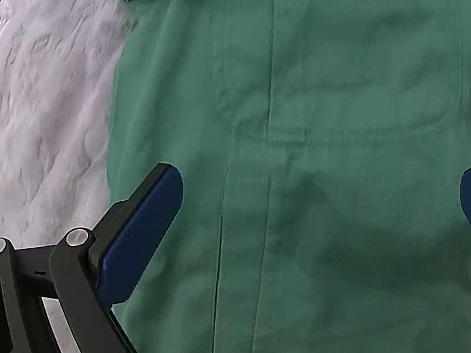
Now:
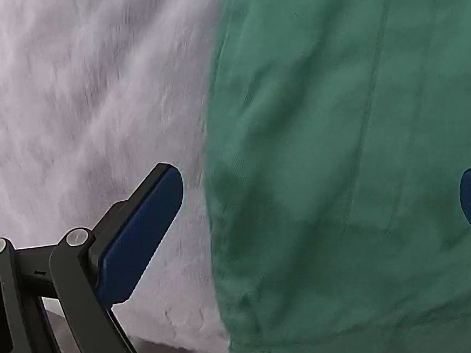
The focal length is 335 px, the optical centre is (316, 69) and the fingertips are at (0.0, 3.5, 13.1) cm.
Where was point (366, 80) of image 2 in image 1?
[213, 286]
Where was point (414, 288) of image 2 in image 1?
out of view
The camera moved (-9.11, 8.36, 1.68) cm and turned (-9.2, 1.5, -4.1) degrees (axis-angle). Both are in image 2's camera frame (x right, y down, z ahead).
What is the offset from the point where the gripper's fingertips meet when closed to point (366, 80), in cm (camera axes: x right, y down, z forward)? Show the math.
Match in image 1: (213, 286)
Lens distortion: too large to triangulate
Estimated depth ≈ 14.7 cm
Right of the camera = (x - centre x) · depth / focal length = (366 - 316) · 14.7 / 335 = 2.2 cm
Down from the camera = (y - centre y) · depth / focal length = (80 - 69) · 14.7 / 335 = 0.5 cm
From the fingertips = (right, down, depth) - fingertips = (2.2, 0.5, 14.7) - (0.0, 3.5, 13.1) = (2.2, -3.0, 1.6) cm
Would closing now pinch that exact spot? no
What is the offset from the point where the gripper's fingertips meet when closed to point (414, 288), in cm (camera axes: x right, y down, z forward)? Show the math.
Match in image 1: out of view, so can't triangulate
Estimated depth ≈ 13.6 cm
Right of the camera ≈ 4.9 cm
Down from the camera ≈ 10.9 cm
From the fingertips = (right, down, depth) - fingertips = (4.9, 10.9, 13.6) - (0.0, 3.5, 13.1) = (4.9, 7.4, 0.5) cm
Would closing now pinch that exact spot? no
